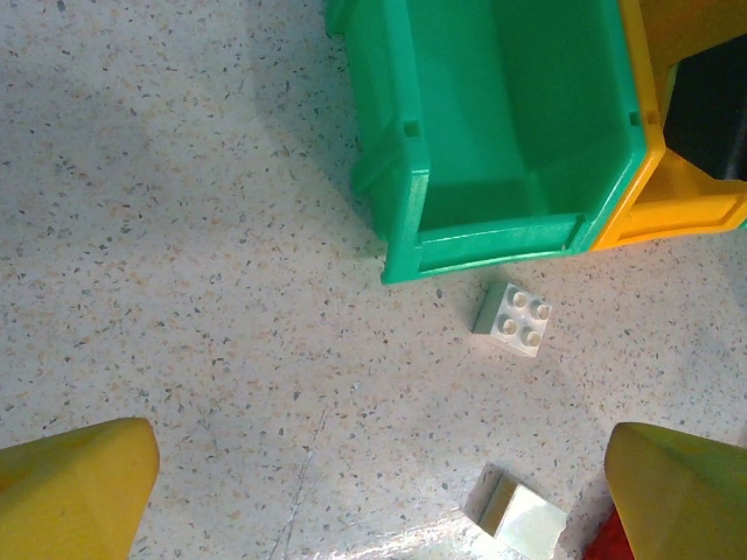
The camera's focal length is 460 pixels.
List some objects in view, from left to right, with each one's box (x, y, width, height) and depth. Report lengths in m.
- green plastic bin: [327, 0, 320, 284]; 0.274 m
- white toy brick: [473, 282, 79, 75]; 0.248 m
- black plastic part: [664, 35, 83, 146]; 0.195 m

